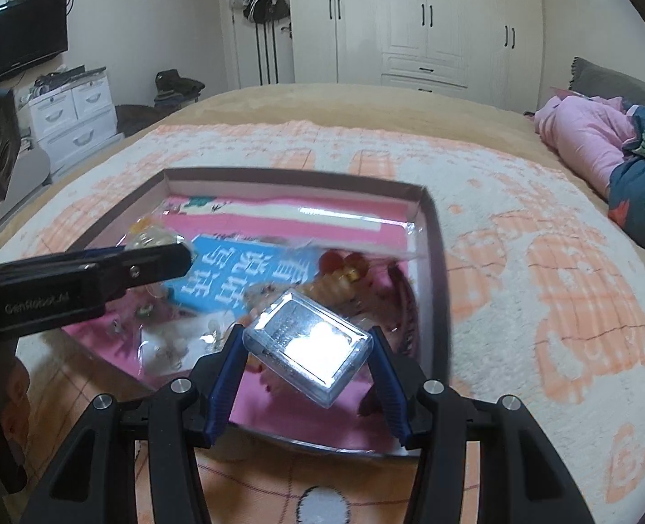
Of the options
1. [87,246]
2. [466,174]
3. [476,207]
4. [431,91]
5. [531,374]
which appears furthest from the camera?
[431,91]

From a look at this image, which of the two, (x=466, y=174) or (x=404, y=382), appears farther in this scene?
(x=466, y=174)

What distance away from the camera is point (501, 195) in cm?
30.7

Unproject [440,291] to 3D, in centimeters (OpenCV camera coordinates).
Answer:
(7.2, 1.8, 15.7)

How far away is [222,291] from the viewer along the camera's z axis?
19.3 centimetres

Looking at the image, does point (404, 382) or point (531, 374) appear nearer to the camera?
point (404, 382)

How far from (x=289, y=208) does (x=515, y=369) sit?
0.799ft

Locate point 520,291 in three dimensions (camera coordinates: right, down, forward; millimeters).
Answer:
(166, 24, 188)

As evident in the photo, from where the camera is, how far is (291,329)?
0.110m

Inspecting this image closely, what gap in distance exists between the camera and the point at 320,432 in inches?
4.86

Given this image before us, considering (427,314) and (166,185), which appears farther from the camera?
(166,185)

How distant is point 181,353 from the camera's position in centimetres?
14.2

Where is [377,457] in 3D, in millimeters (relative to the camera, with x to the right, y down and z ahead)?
(22, 74, 86)

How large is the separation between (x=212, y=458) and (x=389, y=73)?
2.700m

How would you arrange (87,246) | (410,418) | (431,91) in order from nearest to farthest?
(410,418), (87,246), (431,91)

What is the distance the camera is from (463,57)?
1.736 metres

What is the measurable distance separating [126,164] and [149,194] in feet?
0.870

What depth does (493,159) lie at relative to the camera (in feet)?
1.428

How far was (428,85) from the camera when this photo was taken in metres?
2.011

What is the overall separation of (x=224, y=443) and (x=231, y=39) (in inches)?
143.77

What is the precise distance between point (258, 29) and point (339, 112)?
9.313ft

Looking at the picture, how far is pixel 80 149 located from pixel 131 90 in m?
0.936

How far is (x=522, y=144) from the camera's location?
61.2cm
